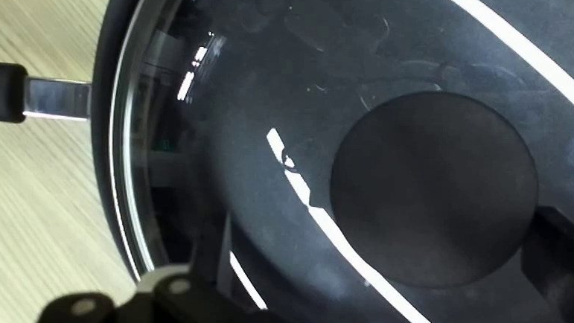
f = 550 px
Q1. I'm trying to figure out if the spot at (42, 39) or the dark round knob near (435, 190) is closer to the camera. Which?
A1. the dark round knob near (435, 190)

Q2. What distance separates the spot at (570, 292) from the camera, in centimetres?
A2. 13.7 centimetres

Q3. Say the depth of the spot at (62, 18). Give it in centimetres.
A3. 29.8 centimetres

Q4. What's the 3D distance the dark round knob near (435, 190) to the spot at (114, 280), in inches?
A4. 8.9 inches

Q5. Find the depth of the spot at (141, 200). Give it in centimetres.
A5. 25.0 centimetres

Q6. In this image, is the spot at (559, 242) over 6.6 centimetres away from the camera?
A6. yes

